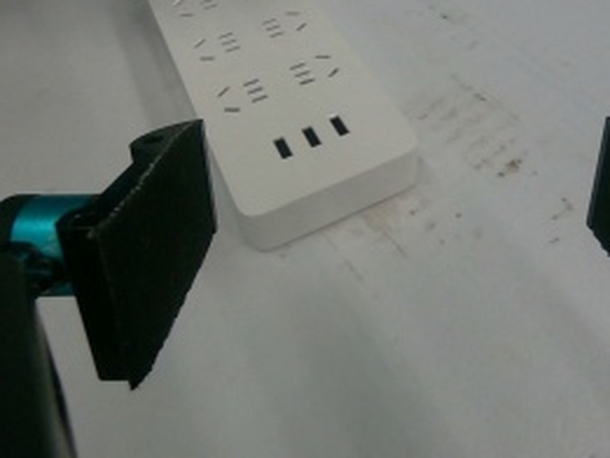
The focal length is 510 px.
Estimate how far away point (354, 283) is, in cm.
22.0
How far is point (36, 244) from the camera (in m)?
0.078
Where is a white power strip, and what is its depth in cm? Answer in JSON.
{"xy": [312, 141], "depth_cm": 22.9}
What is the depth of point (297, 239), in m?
0.234
